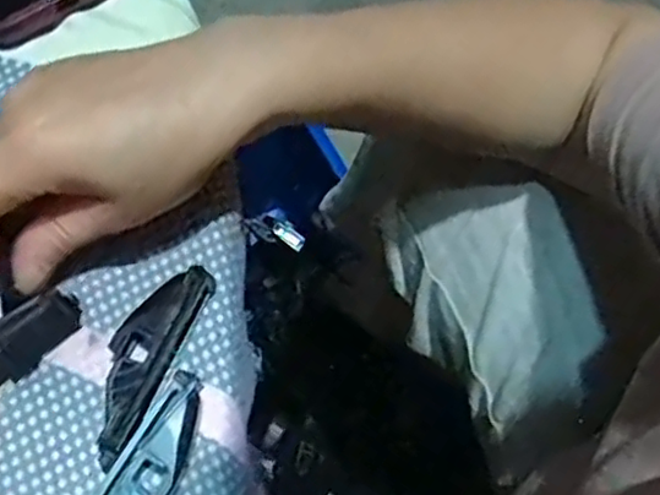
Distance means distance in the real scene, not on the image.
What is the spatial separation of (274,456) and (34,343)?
683mm

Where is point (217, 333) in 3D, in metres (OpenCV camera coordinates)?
(-0.046, 0.035, 0.314)

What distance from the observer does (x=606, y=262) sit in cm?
42.0

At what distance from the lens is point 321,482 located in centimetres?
93.8

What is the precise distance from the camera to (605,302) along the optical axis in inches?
17.18

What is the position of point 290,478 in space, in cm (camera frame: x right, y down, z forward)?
(-4.8, 28.2, 94.5)

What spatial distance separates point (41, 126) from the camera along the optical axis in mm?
259

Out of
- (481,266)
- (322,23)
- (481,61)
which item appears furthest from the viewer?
(481,266)

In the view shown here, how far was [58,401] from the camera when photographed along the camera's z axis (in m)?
0.302

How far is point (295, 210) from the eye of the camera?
47.02 inches

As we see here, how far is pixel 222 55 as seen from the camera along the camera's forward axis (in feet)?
0.897

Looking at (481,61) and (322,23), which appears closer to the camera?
(322,23)

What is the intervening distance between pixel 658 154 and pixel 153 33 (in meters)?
0.227

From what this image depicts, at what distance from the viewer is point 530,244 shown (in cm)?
43.0

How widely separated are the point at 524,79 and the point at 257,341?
73.9 centimetres

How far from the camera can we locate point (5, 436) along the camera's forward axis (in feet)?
0.972

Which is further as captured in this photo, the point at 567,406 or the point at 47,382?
the point at 567,406

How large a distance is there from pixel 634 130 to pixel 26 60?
0.270 meters

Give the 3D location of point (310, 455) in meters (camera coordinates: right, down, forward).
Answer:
(-0.023, 0.247, 0.923)

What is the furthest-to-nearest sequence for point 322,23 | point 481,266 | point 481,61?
point 481,266, point 481,61, point 322,23

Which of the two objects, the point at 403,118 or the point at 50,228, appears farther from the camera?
the point at 403,118

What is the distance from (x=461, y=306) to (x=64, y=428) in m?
0.246

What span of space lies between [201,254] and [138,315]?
0.042 metres
